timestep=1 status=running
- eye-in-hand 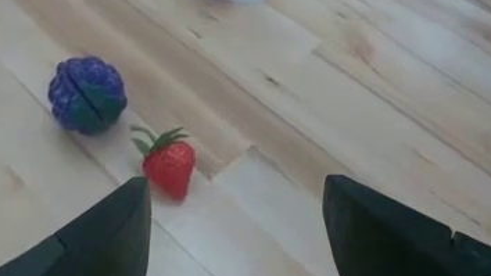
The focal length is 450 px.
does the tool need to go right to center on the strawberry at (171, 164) no
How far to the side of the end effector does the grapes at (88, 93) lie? Looks like 3.0 inches to the left.
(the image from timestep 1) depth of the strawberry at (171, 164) The camera is 10.6 inches from the strawberry at (171, 164).
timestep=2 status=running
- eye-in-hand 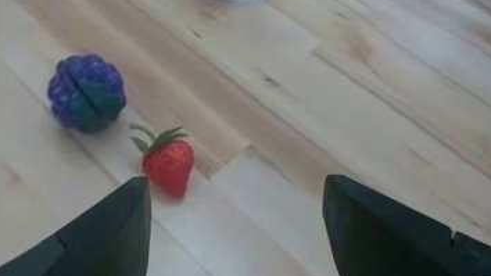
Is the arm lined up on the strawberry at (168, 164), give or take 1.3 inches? no
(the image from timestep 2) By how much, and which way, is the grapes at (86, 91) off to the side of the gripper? It's 3.0 inches to the left.
